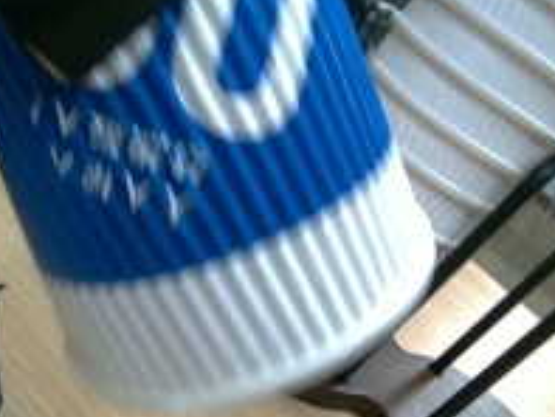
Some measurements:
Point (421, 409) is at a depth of 0.26 meters.
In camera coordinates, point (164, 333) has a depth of 0.09 meters.
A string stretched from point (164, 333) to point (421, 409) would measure 0.20 meters.
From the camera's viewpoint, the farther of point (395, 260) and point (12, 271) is point (12, 271).
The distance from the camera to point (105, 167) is 0.08 meters.
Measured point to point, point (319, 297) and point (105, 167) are 0.03 meters apart.
